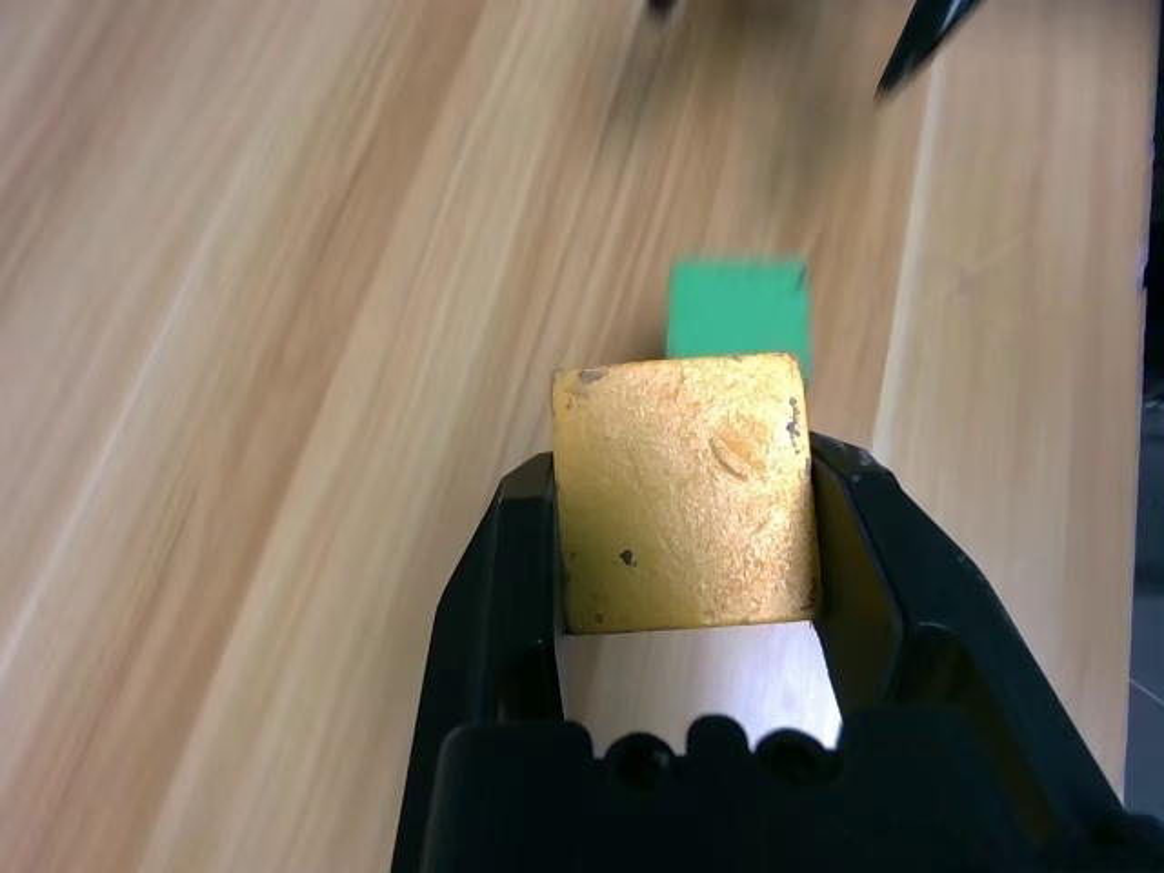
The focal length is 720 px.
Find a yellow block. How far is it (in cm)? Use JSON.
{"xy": [681, 455], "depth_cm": 11.1}
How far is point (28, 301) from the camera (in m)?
0.322
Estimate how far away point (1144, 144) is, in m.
0.294
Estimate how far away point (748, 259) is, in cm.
29.6
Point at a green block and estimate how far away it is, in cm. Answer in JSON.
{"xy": [733, 308], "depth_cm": 21.5}
